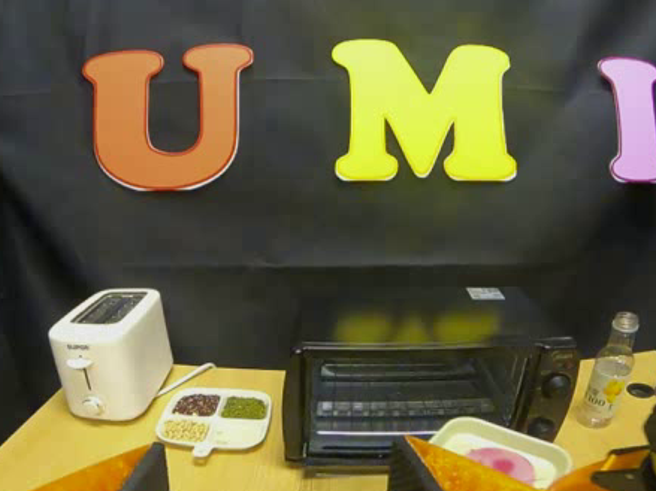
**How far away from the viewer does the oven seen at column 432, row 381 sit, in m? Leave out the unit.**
0.633

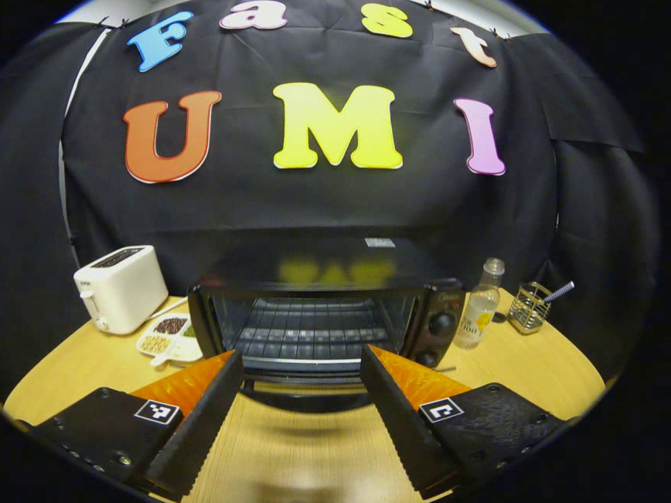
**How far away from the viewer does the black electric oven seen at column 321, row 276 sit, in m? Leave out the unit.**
0.264

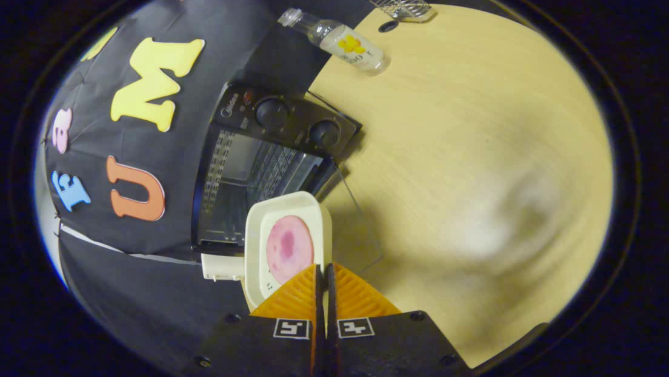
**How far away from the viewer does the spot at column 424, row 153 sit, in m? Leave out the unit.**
0.206

